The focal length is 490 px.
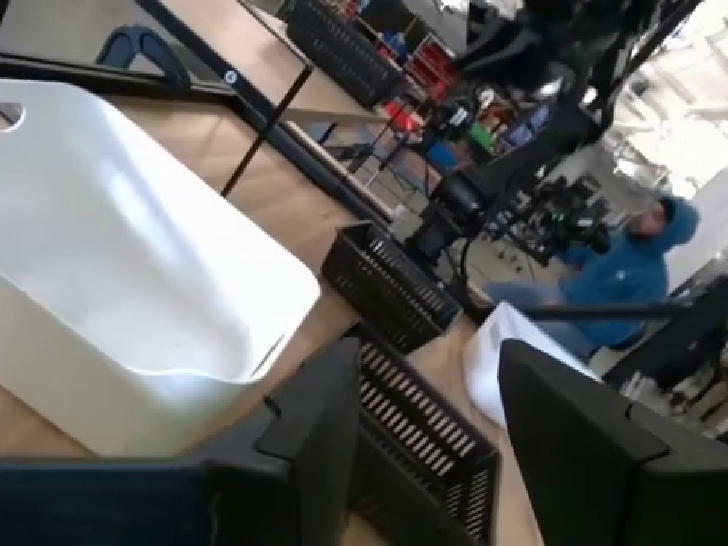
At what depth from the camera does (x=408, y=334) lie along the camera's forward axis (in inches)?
20.08

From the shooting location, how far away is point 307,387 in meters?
0.080

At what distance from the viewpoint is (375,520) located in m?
0.308

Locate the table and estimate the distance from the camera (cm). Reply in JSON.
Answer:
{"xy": [252, 194], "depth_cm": 59.4}

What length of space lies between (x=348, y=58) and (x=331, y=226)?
0.712 ft

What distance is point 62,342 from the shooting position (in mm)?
207

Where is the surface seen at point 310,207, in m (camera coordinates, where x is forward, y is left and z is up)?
(0.685, 0.073, 0.091)

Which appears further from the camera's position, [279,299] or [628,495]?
[279,299]

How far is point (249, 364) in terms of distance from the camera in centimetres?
34.2

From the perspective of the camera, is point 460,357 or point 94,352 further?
point 460,357

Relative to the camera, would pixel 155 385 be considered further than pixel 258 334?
No

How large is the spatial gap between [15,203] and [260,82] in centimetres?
16.9

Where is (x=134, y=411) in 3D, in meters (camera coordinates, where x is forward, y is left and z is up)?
(0.216, 0.098, -0.060)

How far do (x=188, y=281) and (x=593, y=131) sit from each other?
0.470 m

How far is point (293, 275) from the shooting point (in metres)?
0.328

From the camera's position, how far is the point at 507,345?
0.101 metres

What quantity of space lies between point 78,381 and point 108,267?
13.1 centimetres

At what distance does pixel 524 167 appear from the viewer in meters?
0.666
